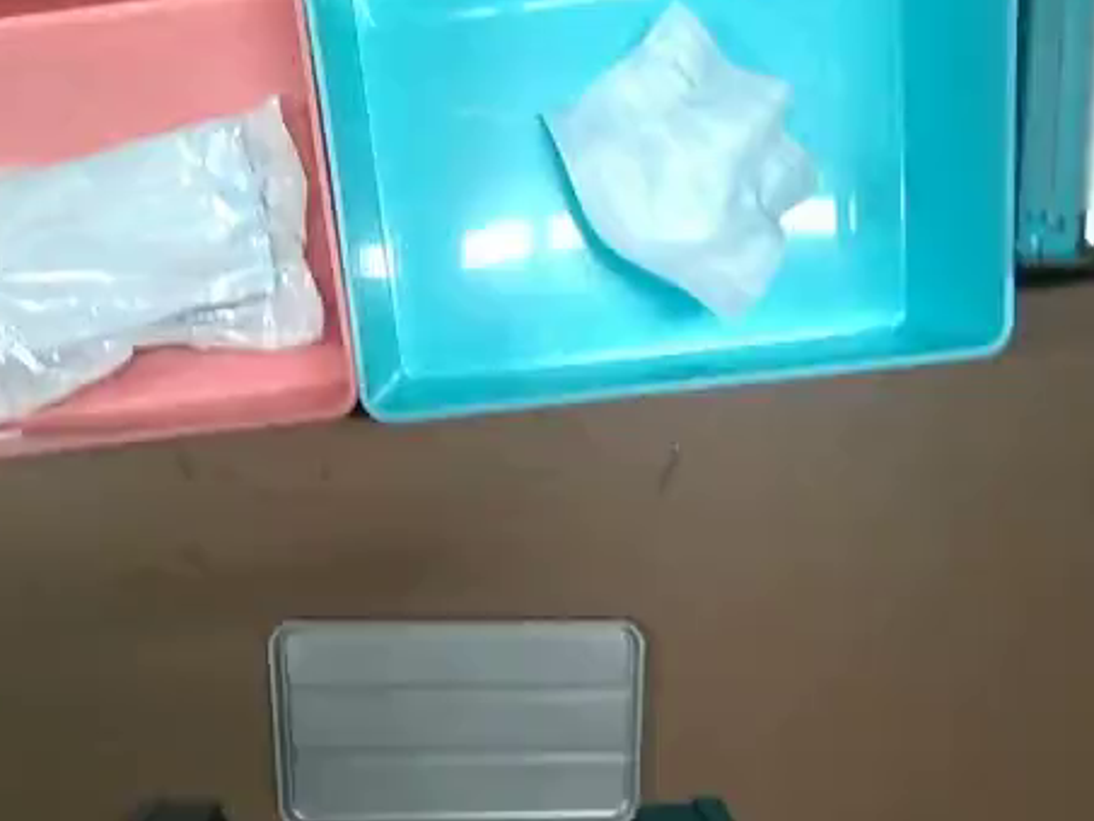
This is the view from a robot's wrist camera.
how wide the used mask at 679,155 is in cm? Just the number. 13.4
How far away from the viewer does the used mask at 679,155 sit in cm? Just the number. 51.0
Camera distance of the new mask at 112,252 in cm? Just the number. 52.0
